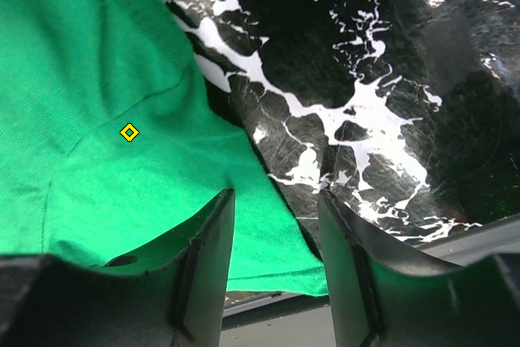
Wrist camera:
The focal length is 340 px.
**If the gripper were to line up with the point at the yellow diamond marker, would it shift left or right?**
left

